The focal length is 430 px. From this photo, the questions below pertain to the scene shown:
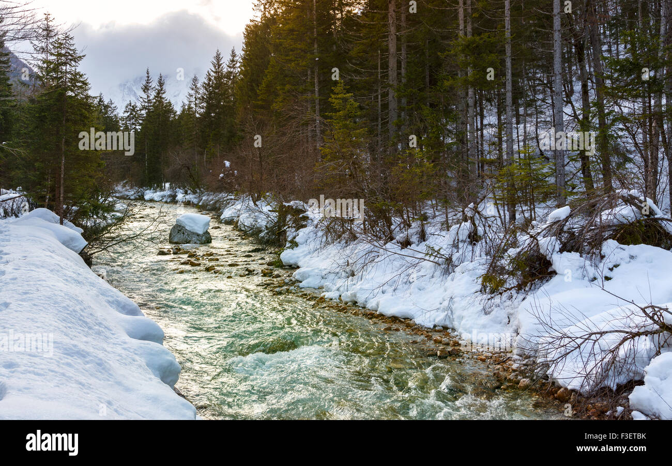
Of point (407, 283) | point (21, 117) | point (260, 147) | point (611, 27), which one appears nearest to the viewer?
point (407, 283)

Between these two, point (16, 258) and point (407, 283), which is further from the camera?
point (407, 283)

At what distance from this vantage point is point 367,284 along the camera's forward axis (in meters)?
10.9

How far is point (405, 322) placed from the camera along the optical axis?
9.04 m

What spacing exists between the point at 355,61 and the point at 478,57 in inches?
423

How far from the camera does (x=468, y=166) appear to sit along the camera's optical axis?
16344 millimetres

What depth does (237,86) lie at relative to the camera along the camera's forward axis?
41188mm

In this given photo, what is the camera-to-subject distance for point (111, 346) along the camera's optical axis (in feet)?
15.0

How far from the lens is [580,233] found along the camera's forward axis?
7559 millimetres

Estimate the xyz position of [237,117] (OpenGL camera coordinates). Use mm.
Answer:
(-8984, 10587, -38906)

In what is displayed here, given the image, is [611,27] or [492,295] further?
[611,27]

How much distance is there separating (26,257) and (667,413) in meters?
8.14

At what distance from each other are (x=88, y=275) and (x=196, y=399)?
2.68 meters

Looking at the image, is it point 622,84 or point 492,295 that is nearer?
point 492,295

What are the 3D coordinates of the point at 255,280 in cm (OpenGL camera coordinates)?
(-239, -141, -1259)

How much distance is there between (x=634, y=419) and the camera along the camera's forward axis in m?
4.46

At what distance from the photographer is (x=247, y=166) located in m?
25.8

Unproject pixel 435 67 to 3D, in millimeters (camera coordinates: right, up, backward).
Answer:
(5906, 9834, -25312)

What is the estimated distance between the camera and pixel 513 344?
286 inches

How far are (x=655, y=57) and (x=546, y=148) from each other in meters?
15.6

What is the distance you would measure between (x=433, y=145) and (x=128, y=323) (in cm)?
1502

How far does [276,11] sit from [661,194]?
108 feet

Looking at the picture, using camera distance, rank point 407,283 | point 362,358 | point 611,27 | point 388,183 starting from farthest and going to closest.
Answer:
point 611,27 > point 388,183 > point 407,283 > point 362,358
